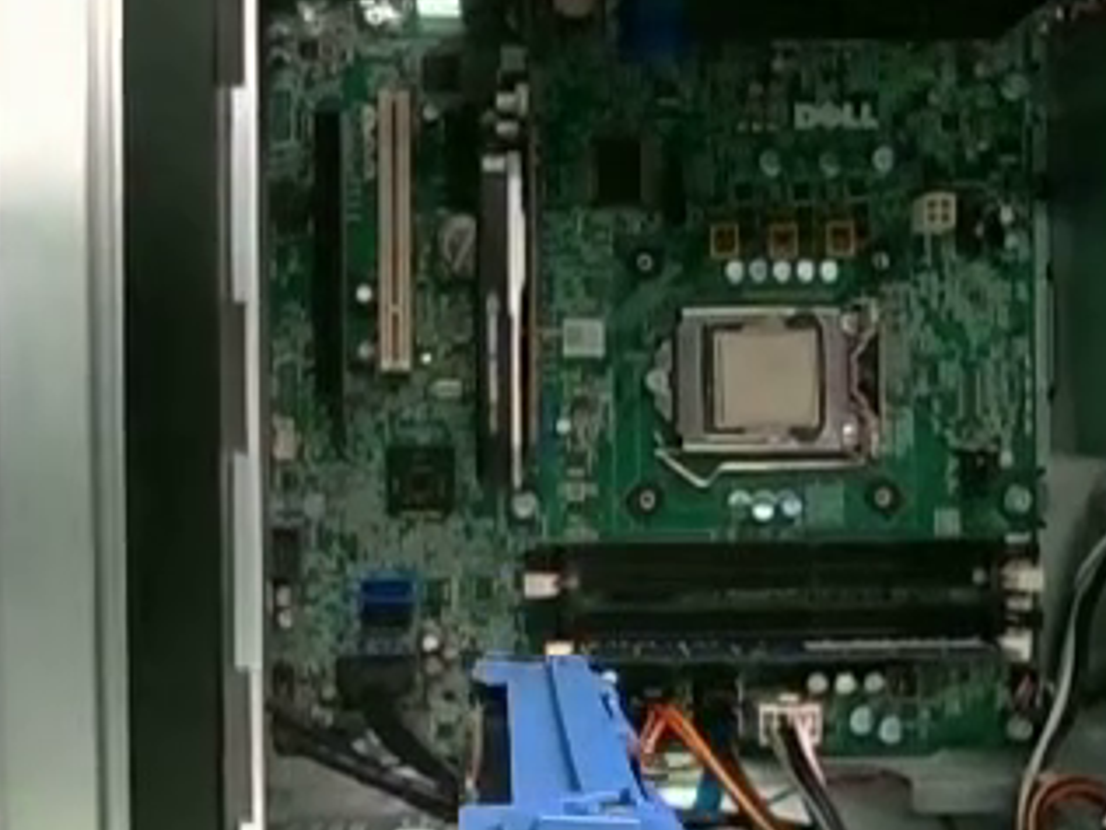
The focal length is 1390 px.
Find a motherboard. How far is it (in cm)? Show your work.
Pixel: (652, 351)
Edges: (633, 691), (664, 58)
Size in pixels = √((664 - 633)² + (691 - 58)²) = 634 px
Physical size ≈ 19.8 cm
Depth = focal length × physical size / size in pixels = 1390 × 19.8 / 634 = 43.4 cm
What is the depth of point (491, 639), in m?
0.43
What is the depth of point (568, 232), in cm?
43.7
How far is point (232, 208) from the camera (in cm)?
28.6
